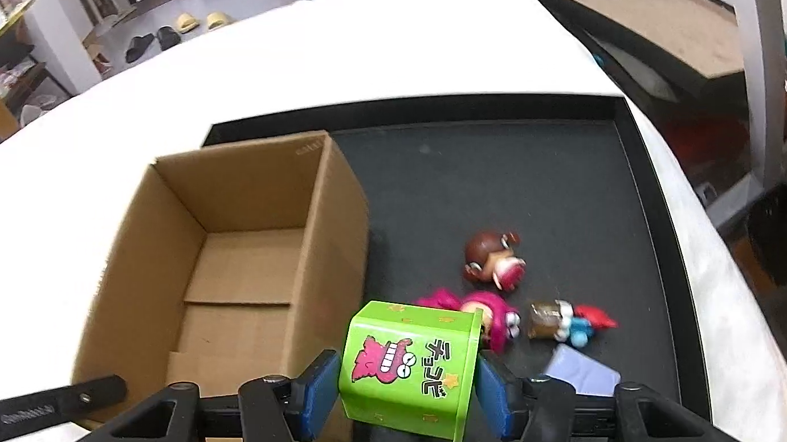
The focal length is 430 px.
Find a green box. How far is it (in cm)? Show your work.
Pixel: (407, 371)
Opposite edges: (342, 357), (472, 378)
Span in the image = √((472 − 342)² + (378 − 357)²) = 132 px
Actual span ≈ 4.2 cm
Depth = focal length × actual span ÷ span in the image = 430 × 4.2 ÷ 132 = 13.7 cm
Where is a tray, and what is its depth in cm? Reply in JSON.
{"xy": [559, 170], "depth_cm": 33.9}
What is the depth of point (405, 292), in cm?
29.9
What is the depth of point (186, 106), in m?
0.49
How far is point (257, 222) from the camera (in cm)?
31.7
